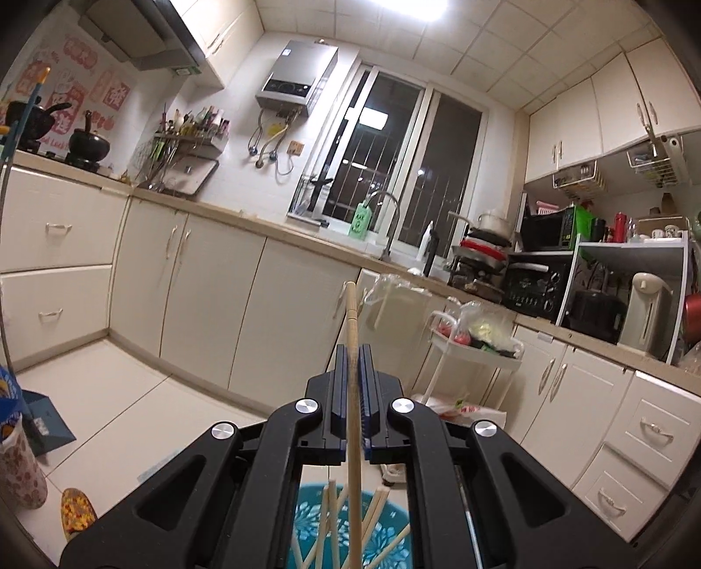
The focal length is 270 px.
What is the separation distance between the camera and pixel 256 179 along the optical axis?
1.456 m

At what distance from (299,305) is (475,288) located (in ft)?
2.364

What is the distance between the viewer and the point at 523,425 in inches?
30.10

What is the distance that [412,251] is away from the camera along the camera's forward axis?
1.633m

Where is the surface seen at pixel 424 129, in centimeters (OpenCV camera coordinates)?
(53.0, -108.5, 161.0)

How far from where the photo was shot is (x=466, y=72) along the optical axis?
1373 millimetres

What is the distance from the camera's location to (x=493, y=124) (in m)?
1.556

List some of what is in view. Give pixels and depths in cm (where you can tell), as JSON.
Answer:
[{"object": "white trolley", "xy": [464, 350], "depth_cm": 76.7}, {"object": "blue cut-out basket", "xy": [306, 516]}, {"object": "wooden chopstick", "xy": [351, 315], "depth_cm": 14.7}]

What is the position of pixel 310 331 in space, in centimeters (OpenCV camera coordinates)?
(-14.3, 17.7, 100.2)

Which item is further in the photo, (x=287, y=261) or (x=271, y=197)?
(x=271, y=197)

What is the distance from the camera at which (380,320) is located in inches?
35.23

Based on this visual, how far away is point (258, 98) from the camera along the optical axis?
4.171ft

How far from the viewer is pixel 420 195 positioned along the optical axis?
164.5cm

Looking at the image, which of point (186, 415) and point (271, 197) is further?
point (271, 197)

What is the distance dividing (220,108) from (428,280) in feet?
5.535

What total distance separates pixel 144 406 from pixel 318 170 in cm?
155.9

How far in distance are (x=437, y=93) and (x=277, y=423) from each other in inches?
87.50
